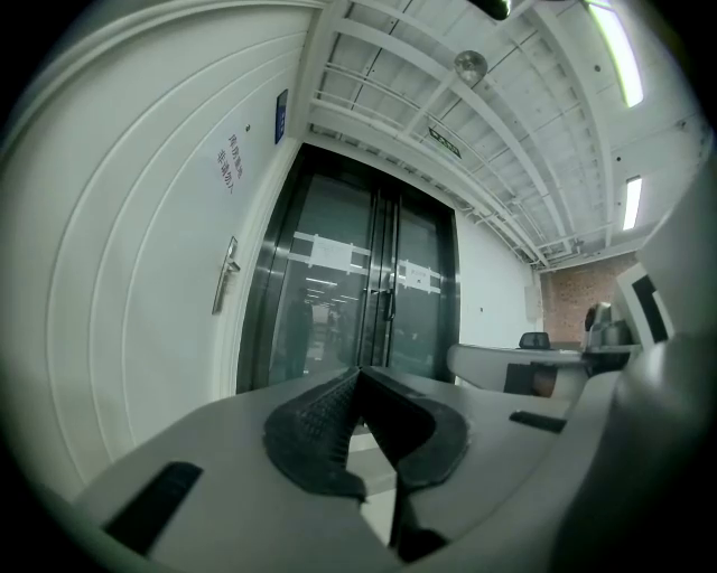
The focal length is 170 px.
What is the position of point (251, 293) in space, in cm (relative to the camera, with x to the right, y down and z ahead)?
(-65.6, 5.2, 94.7)

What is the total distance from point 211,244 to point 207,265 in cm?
7.5

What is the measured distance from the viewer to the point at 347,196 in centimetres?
147.9

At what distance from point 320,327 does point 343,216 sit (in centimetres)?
95.2

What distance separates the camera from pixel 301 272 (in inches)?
47.72

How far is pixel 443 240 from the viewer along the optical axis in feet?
6.10

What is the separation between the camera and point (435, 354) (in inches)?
60.72

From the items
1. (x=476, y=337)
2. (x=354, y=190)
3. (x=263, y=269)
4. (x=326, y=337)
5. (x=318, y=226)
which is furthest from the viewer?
(x=476, y=337)

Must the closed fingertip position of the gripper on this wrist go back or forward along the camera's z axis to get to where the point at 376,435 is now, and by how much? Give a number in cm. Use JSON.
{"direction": "back", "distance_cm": 2.8}

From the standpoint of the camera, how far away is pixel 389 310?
1.38 meters

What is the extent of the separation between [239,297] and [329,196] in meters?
1.15

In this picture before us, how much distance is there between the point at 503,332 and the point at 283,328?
274.4cm

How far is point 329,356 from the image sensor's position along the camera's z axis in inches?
46.61

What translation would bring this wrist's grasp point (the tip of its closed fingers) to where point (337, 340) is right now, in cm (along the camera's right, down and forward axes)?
(-15.6, 36.2, 111.5)

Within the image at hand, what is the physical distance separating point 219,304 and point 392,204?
66.86 inches

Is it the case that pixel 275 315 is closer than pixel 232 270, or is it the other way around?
pixel 232 270

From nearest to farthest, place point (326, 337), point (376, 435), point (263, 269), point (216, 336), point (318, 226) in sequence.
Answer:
1. point (376, 435)
2. point (216, 336)
3. point (263, 269)
4. point (326, 337)
5. point (318, 226)

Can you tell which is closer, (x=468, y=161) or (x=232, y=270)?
(x=232, y=270)

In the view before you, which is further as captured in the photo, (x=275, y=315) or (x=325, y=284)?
(x=325, y=284)

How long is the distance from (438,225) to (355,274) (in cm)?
129.8

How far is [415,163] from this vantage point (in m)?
1.42

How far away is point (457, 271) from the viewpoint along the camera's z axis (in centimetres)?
168.6

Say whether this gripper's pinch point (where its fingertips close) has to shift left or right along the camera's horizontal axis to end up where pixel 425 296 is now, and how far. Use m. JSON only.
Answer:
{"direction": "right", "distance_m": 0.662}

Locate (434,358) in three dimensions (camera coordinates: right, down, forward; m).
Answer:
(0.766, 0.735, 1.530)

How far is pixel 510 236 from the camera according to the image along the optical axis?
2056mm

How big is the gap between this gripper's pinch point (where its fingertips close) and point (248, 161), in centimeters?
82.5

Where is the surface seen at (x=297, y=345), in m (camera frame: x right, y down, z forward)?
(-0.422, 0.422, 1.115)
